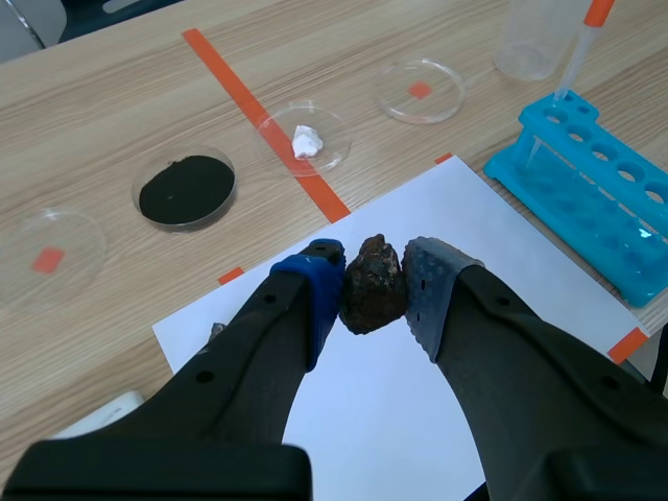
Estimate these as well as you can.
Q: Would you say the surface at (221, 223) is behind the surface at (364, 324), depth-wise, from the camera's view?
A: yes
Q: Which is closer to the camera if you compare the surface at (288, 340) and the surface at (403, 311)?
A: the surface at (288, 340)
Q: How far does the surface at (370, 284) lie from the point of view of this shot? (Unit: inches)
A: 5.0 in
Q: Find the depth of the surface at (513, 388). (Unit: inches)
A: 3.5 in
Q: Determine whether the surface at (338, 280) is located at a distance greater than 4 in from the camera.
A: yes
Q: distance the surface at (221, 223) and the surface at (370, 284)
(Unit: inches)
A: 9.6 in
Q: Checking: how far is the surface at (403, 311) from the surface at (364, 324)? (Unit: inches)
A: 0.5 in
